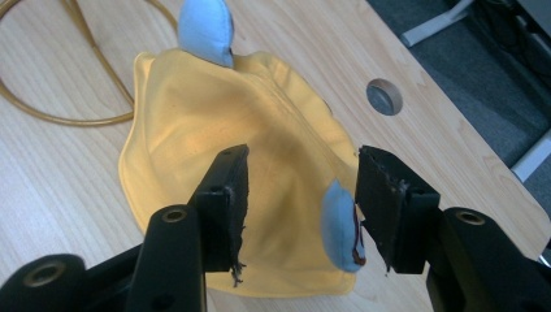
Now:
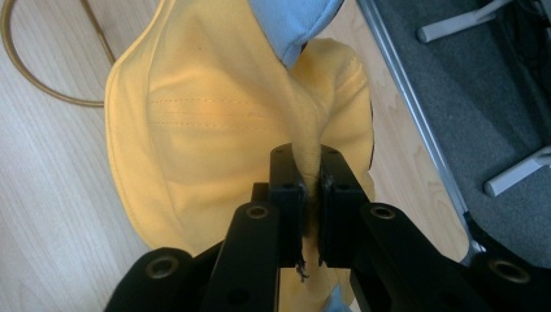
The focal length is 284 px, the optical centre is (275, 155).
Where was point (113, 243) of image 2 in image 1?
hidden
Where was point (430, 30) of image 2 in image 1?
[411, 35]
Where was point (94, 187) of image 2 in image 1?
[107, 221]
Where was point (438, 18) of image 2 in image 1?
[415, 24]
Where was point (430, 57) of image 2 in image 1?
[418, 60]
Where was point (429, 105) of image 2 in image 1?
hidden
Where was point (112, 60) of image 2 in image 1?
[112, 73]
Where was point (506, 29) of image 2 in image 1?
[480, 23]
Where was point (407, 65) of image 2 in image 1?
hidden
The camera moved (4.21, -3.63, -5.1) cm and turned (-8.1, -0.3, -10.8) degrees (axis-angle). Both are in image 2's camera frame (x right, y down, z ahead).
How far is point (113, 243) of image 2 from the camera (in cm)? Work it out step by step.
Match in image 1: hidden, so can't triangulate
Estimated depth: about 27.2 cm
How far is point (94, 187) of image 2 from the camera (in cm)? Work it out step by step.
Match in image 1: (107, 221)
Lens distortion: small
Corrected for the turn = (107, 221) rotated by (8.1, 0.3, 10.8) degrees = (106, 148)
Shift in y = 148 - 187 = -39 px
Pixels from centre = 148 - 155 = -7 px
Depth = (focal length * move down - pixels from centre * move ahead) / shift = (284 * (-3.63) - (-7) * (-5.1)) / (-39) = (-1030.92 - 35.7) / (-39) = -1066.62 / (-39) = 27.3 cm
